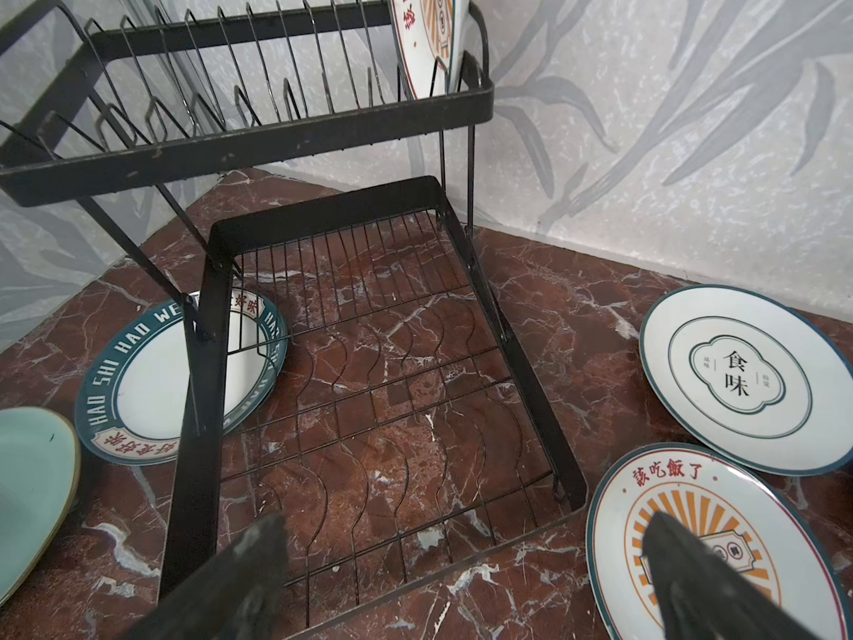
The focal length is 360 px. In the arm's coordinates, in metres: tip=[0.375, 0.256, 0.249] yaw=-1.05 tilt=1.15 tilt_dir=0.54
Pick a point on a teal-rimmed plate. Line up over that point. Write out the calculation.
Teal-rimmed plate: pixel (754, 381)
Going straight down, the gripper lands at: (480, 600)
Error right in the image ≈ 0.286 m
Error up in the image ≈ 0.171 m
Image right, in the arm's axes = (cos(yaw), sin(yaw)) = (cos(-1.05), sin(-1.05)) = (0.498, -0.867)
Image up, in the arm's axes = (-sin(yaw), cos(yaw)) = (0.867, 0.498)
Move = error right · image right + error up · image up = 0.286 · (0.498, -0.867) + 0.171 · (0.867, 0.498) = (0.291, -0.163) m
New position = tip + move = (0.375, 0.256) + (0.291, -0.163) = (0.666, 0.093) m
Distance to move = √(0.291² + (-0.163)²) = 0.334 m
Lined up to begin with (within 0.02 m)? 0.334 ≥ 0.02, so no
